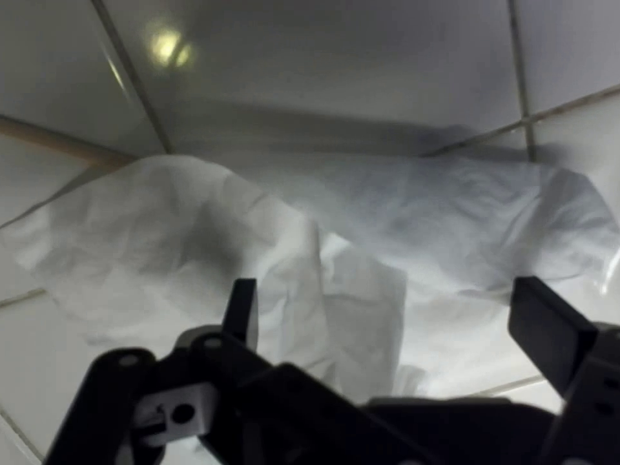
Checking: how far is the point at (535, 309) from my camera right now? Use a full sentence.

The distance from the camera to the point at (535, 309) comes out to 0.146 meters.

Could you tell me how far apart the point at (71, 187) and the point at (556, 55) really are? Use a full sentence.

Measured point to point, the point at (71, 187) and the point at (556, 55) are 0.159 meters apart.

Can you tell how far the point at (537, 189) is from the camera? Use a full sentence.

The point at (537, 189) appears at a camera distance of 0.160 meters.

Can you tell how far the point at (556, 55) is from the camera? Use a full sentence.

The z-distance from the camera to the point at (556, 55) is 0.147 meters.

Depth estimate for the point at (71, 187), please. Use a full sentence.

The image puts the point at (71, 187) at a depth of 0.155 meters.

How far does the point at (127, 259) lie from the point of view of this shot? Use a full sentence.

Along the camera's viewing axis, the point at (127, 259) is 0.164 meters out.

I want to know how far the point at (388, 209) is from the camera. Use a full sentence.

The point at (388, 209) lies at roughly 0.159 meters from the camera.

